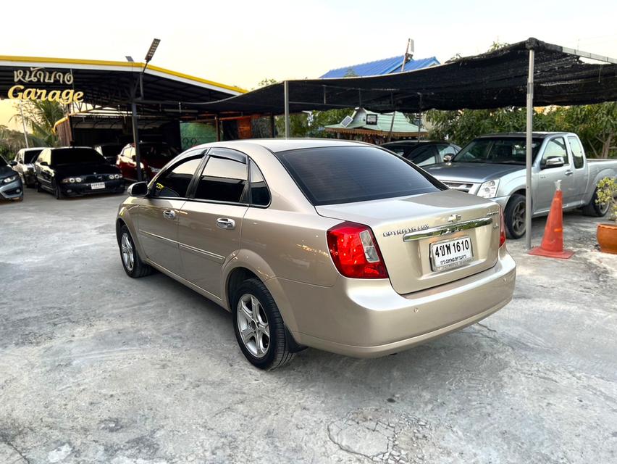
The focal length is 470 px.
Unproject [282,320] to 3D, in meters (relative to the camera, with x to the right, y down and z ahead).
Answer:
(-0.16, 0.56, 2.92)

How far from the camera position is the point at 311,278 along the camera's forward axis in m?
2.64

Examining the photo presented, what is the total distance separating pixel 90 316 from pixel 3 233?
5604 millimetres

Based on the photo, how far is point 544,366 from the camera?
323 centimetres

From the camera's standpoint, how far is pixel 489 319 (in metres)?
4.05

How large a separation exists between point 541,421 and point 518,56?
5.08 metres

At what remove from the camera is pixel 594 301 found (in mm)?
4477

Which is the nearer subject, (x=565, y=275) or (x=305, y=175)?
(x=305, y=175)

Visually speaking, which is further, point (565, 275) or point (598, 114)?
point (598, 114)

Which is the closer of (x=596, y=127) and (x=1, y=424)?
(x=1, y=424)

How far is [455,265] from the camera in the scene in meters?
2.85

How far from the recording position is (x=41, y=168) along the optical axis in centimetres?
1476

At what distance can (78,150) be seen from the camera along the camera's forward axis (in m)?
14.3

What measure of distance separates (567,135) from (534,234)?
6.25 ft

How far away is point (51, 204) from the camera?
12.4 meters

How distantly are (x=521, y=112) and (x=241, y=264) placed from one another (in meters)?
13.3

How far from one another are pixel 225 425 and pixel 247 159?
178 cm

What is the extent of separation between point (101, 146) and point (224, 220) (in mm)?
21993

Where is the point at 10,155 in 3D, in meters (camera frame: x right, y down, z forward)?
(-22.04, -5.65, 34.50)

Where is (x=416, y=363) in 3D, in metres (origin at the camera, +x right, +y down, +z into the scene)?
(0.76, 0.93, 3.29)

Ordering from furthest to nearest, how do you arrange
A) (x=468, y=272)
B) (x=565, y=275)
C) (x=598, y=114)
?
(x=598, y=114) → (x=565, y=275) → (x=468, y=272)

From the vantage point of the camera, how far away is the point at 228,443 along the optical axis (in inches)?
97.4

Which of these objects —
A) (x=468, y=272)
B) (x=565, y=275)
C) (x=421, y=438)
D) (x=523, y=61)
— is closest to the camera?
(x=421, y=438)
